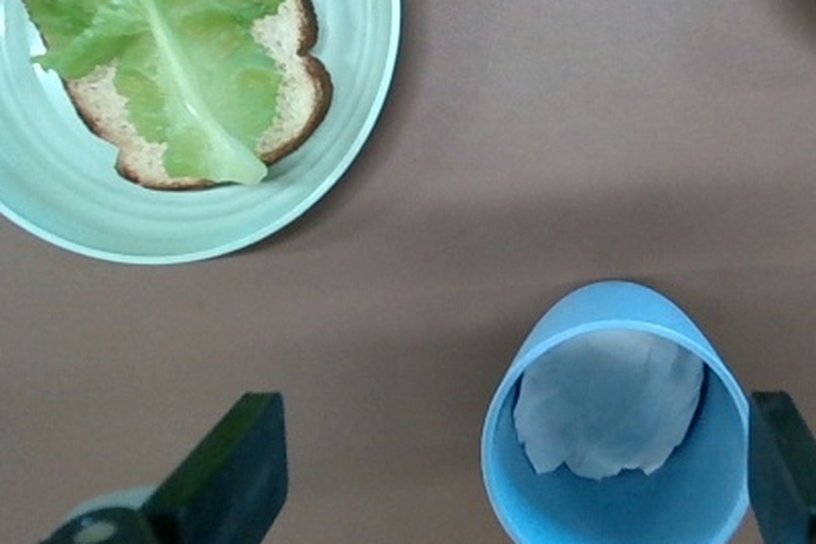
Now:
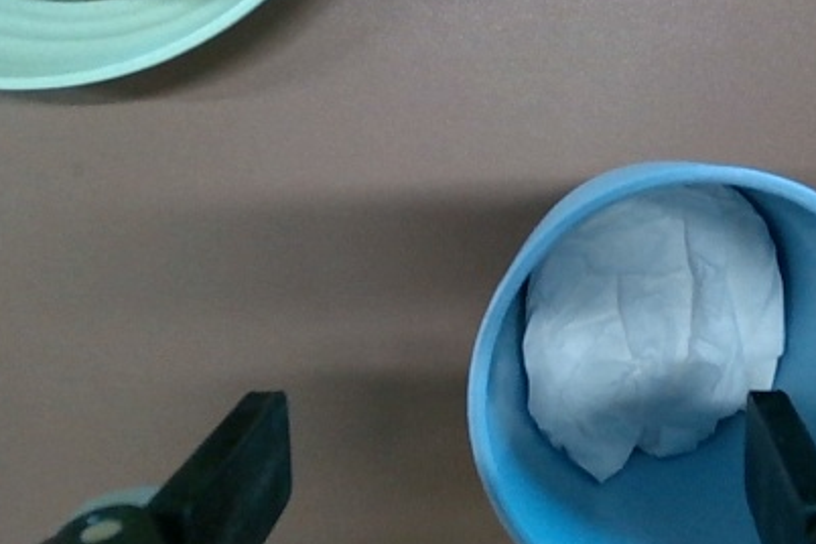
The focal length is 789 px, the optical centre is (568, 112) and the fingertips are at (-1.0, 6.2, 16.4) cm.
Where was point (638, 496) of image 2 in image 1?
[592, 505]
